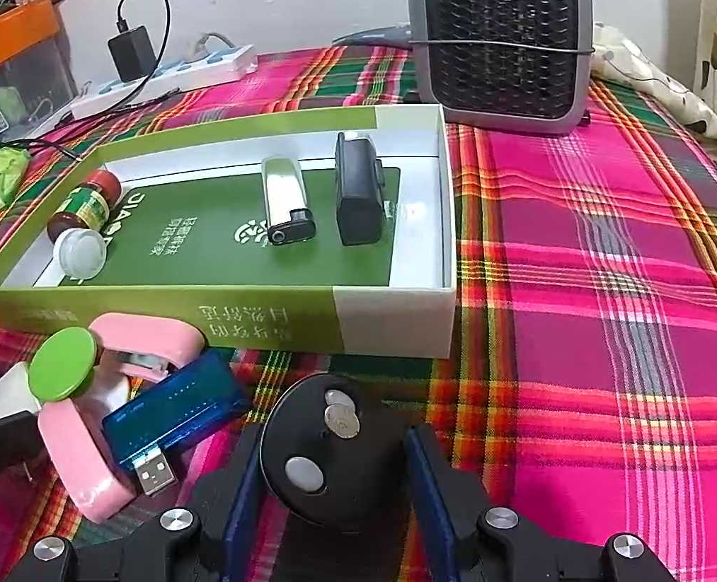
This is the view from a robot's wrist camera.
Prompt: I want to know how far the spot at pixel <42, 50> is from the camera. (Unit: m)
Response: Looks like 0.50 m.

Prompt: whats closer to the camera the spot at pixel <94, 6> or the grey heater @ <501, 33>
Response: The closer one is the grey heater @ <501, 33>.

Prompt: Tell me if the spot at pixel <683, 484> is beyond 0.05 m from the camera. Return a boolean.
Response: True

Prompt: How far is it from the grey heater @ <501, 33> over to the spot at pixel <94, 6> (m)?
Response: 0.69 m

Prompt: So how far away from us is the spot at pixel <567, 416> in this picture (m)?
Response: It's about 0.13 m away.

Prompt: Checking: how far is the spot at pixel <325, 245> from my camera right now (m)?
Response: It's about 0.20 m away.

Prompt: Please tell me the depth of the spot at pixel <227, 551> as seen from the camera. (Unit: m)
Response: Around 0.07 m.

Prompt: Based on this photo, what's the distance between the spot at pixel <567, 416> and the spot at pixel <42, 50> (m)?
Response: Best guess: 0.82 m.

